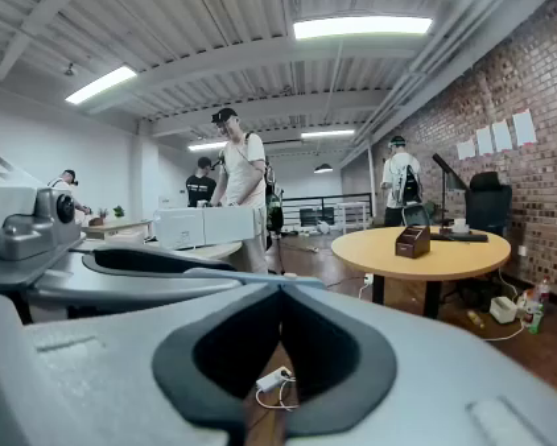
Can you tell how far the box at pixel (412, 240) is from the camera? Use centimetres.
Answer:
Roughly 81.9 centimetres.
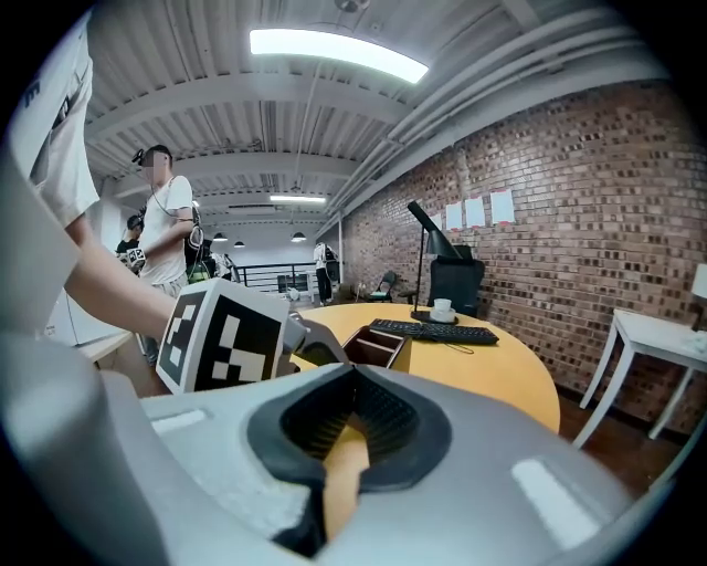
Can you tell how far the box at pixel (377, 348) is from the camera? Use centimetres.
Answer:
Roughly 29.0 centimetres.
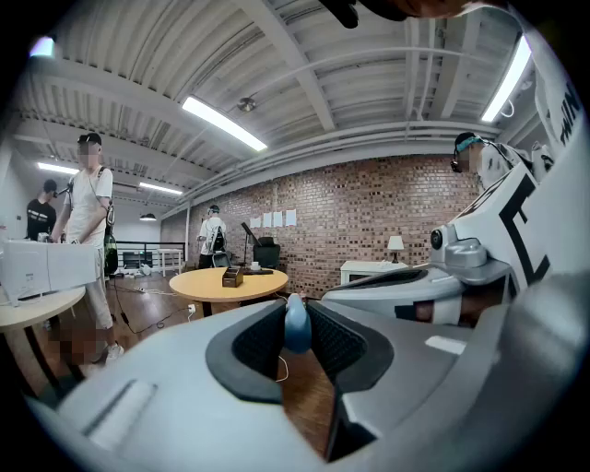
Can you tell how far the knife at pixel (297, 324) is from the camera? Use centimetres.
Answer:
Roughly 8.5 centimetres.
